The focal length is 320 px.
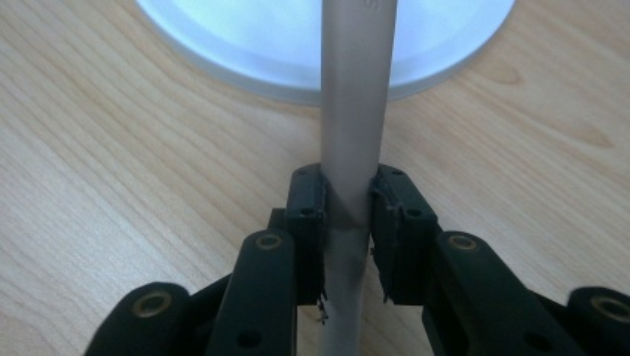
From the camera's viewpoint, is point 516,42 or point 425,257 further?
point 516,42

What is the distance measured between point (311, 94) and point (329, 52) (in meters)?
0.064

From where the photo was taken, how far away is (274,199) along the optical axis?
131mm

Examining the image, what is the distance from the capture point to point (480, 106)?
0.497 feet

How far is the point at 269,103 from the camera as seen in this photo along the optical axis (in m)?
0.143

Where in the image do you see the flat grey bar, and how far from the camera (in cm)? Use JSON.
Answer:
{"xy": [354, 134], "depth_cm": 8.1}

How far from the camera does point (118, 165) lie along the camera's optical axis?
0.130 m

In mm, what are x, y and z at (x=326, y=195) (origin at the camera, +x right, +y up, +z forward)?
(3, -5, 93)

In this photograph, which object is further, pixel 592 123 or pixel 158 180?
pixel 592 123

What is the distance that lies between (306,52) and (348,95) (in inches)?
2.89

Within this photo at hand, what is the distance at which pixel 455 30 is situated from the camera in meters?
0.149

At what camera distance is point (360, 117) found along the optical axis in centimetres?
7.9

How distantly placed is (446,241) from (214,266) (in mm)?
86

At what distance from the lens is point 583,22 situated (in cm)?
17.2

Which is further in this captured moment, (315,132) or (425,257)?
(315,132)

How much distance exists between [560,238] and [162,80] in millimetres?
185

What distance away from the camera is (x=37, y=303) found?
0.371 feet

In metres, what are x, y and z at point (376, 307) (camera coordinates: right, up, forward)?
(0.023, -0.049, 0.121)
